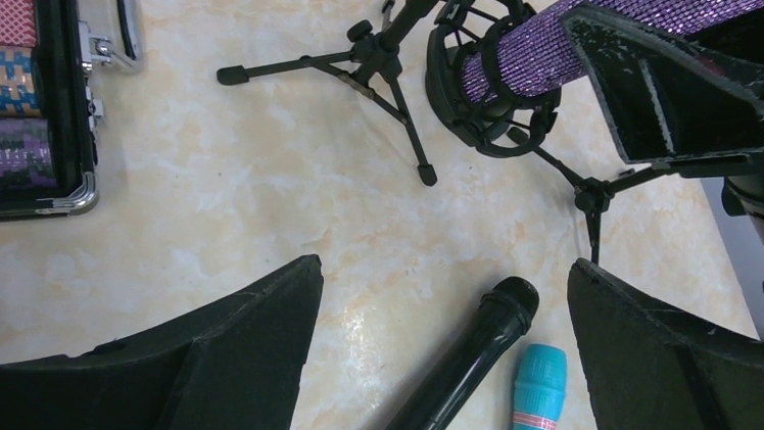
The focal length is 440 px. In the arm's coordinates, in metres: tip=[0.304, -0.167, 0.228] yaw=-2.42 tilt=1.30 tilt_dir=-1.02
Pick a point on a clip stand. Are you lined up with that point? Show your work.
Clip stand: pixel (597, 191)
Where the gripper would land if lowered vertically: (287, 333)
Error right in the image: about 0.306 m
Error up in the image: about 0.169 m
Image right, in the arm's axes = (cos(yaw), sin(yaw)) = (cos(-2.42), sin(-2.42)) = (-0.751, -0.661)
Image up, in the arm's axes = (-sin(yaw), cos(yaw)) = (0.661, -0.751)
Move = error right * image right + error up * image up = 0.306 * (-0.751, -0.661) + 0.169 * (0.661, -0.751) = (-0.118, -0.329) m
Target = tip + move = (0.304, -0.167) + (-0.118, -0.329) = (0.186, -0.496) m
Length of the move = sqrt((-0.118)^2 + (-0.329)^2) = 0.350 m
Lined up (within 0.02 m)? 0.350 >= 0.02, so no
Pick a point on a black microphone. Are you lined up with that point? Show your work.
Black microphone: pixel (497, 327)
Where the gripper would land if lowered vertically: (287, 333)
Error right in the image: about 0.164 m
Error up in the image: about 0.012 m
Image right, in the arm's axes = (cos(yaw), sin(yaw)) = (cos(-2.42), sin(-2.42)) = (-0.751, -0.661)
Image up, in the arm's axes = (-sin(yaw), cos(yaw)) = (0.661, -0.751)
Move = error right * image right + error up * image up = 0.164 * (-0.751, -0.661) + 0.012 * (0.661, -0.751) = (-0.115, -0.117) m
Target = tip + move = (0.304, -0.167) + (-0.115, -0.117) = (0.189, -0.284) m
Length of the move = sqrt((-0.115)^2 + (-0.117)^2) = 0.164 m
Lined up (within 0.02 m)? 0.164 >= 0.02, so no
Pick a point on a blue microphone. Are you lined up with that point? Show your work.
Blue microphone: pixel (539, 385)
Where the gripper would land if lowered vertically: (287, 333)
Error right in the image: about 0.211 m
Error up in the image: about -0.034 m
Image right, in the arm's axes = (cos(yaw), sin(yaw)) = (cos(-2.42), sin(-2.42)) = (-0.751, -0.661)
Image up, in the arm's axes = (-sin(yaw), cos(yaw)) = (0.661, -0.751)
Move = error right * image right + error up * image up = 0.211 * (-0.751, -0.661) + (-0.034) * (0.661, -0.751) = (-0.181, -0.114) m
Target = tip + move = (0.304, -0.167) + (-0.181, -0.114) = (0.123, -0.281) m
Length of the move = sqrt((-0.181)^2 + (-0.114)^2) = 0.214 m
Lined up (within 0.02 m)? 0.214 >= 0.02, so no
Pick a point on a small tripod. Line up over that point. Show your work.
Small tripod: pixel (374, 53)
Where the gripper would land if lowered vertically: (287, 333)
Error right in the image: about 0.022 m
Error up in the image: about 0.207 m
Image right, in the arm's axes = (cos(yaw), sin(yaw)) = (cos(-2.42), sin(-2.42)) = (-0.751, -0.661)
Image up, in the arm's axes = (-sin(yaw), cos(yaw)) = (0.661, -0.751)
Move = error right * image right + error up * image up = 0.022 * (-0.751, -0.661) + 0.207 * (0.661, -0.751) = (0.120, -0.170) m
Target = tip + move = (0.304, -0.167) + (0.120, -0.170) = (0.424, -0.337) m
Length of the move = sqrt(0.120^2 + (-0.170)^2) = 0.208 m
Lined up to begin with (within 0.02 m)? 0.208 >= 0.02, so no
